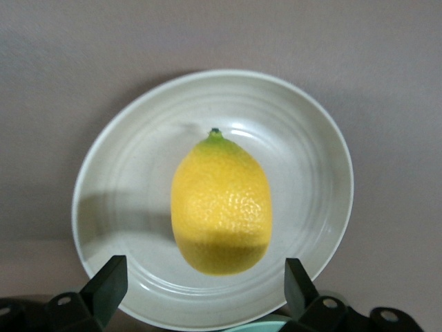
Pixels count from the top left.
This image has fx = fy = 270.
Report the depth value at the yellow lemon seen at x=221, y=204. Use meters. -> The depth is 0.140 m.
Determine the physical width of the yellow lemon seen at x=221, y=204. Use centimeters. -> It's about 5.9 cm across.
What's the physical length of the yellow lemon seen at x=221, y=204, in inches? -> Looks like 3.3 in.
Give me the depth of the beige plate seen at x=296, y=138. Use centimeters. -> It's roughly 19.3 cm from the lens.
